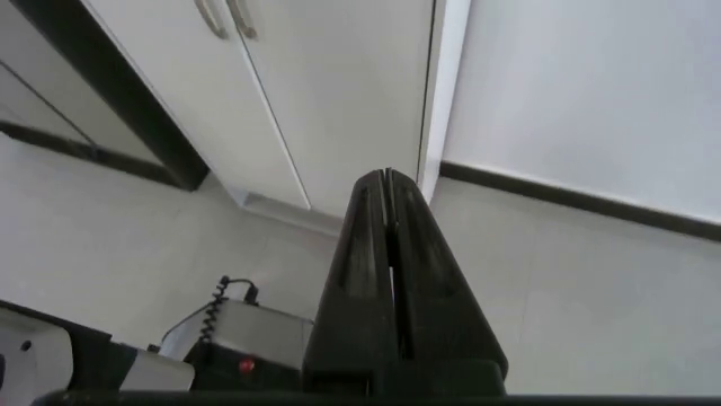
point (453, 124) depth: 33.9in
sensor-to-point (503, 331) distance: 34.1in
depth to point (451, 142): 36.3in
